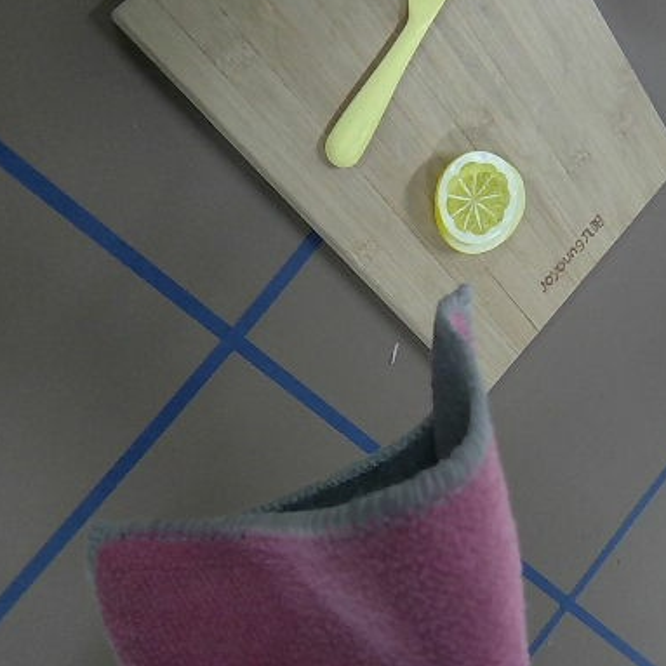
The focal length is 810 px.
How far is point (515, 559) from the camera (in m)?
0.166
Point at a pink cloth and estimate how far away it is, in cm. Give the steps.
Position in the image: (331, 640)
Opposite edges: (101, 610), (516, 529)
Size in pixels = √((516 - 101)² + (610 - 529)²) = 423 px
Actual size ≈ 9.4 cm
Depth = focal length × actual size / size in pixels = 810 × 9.4 / 423 = 18.0 cm
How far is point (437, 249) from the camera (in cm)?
52.4
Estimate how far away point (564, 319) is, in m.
0.614
